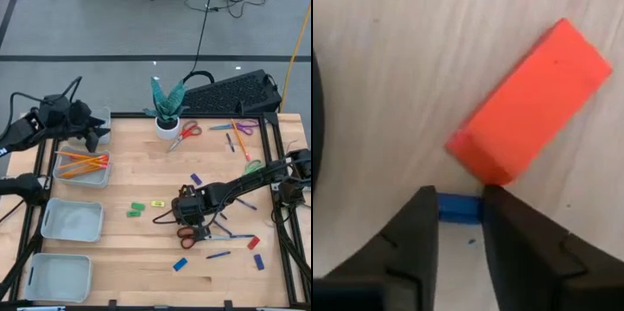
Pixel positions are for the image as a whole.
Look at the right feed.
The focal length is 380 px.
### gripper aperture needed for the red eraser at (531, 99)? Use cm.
About 2 centimetres across.

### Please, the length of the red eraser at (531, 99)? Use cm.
Looks like 5 centimetres.

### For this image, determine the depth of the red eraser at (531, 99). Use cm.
I'd say 10 centimetres.

